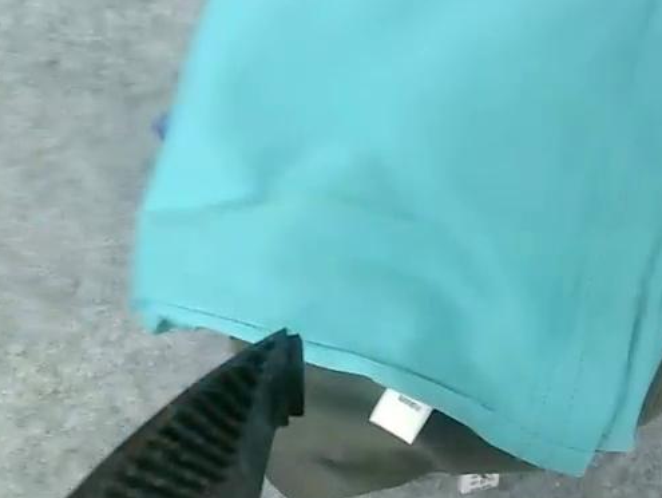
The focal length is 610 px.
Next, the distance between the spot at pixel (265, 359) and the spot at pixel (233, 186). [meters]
0.081 m.
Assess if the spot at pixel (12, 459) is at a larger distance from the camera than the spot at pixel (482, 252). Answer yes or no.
Yes.
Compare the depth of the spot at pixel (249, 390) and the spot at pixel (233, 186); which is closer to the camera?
The spot at pixel (249, 390).
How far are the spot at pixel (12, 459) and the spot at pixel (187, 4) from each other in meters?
0.181 m.
